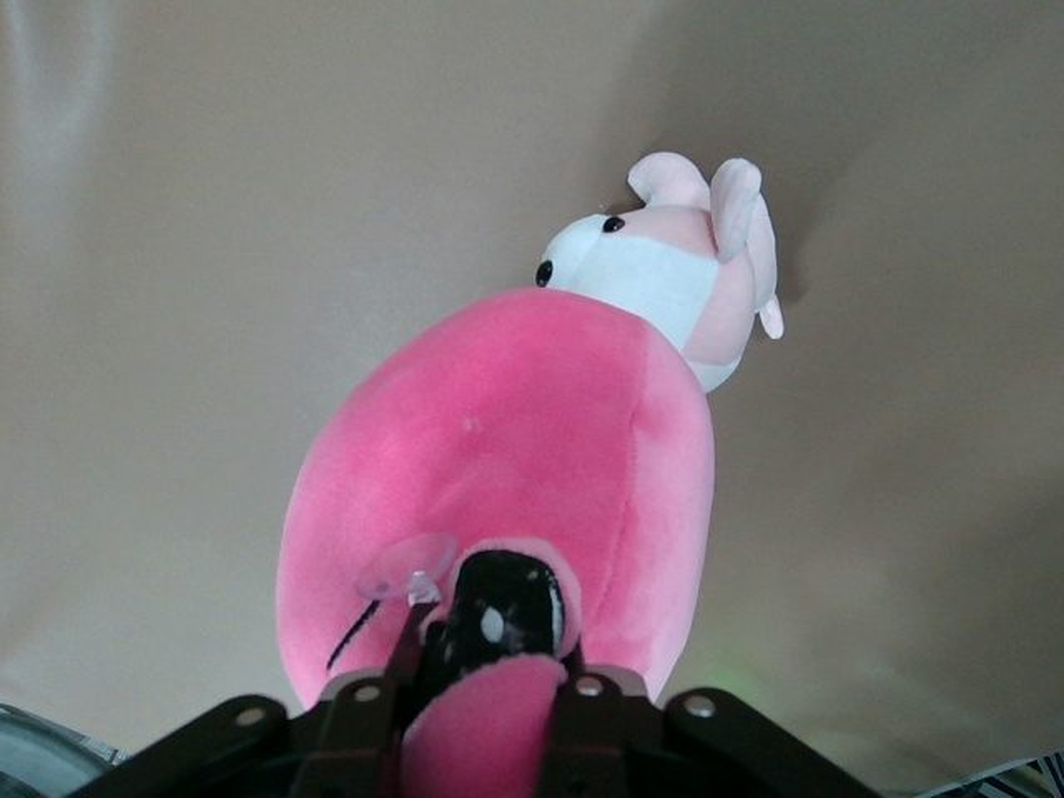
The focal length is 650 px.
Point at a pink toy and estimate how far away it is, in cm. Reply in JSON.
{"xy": [537, 431], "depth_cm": 16.6}
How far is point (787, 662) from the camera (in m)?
0.679
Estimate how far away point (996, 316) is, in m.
0.438
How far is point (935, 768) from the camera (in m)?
0.742
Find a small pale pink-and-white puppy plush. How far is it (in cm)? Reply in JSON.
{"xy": [685, 261], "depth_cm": 30.7}
